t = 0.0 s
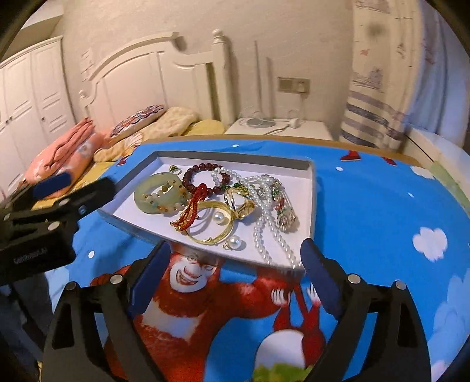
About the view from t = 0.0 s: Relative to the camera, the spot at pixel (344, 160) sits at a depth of 29 cm.
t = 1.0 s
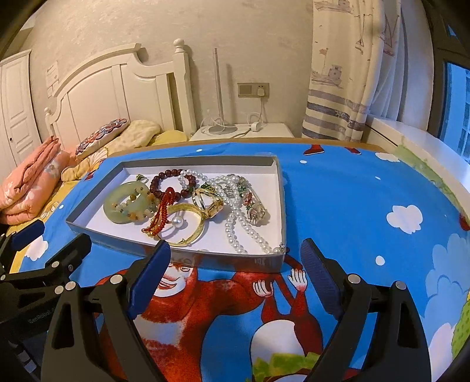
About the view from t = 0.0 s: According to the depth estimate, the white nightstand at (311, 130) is 79 cm from the camera.
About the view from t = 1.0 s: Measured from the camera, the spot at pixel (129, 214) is 20 cm away.
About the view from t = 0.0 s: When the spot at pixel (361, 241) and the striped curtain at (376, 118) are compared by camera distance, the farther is the striped curtain at (376, 118).
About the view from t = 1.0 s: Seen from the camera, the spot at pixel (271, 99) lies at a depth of 92 cm.
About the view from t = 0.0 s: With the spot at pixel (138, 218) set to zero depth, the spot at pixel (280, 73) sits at 57 cm.
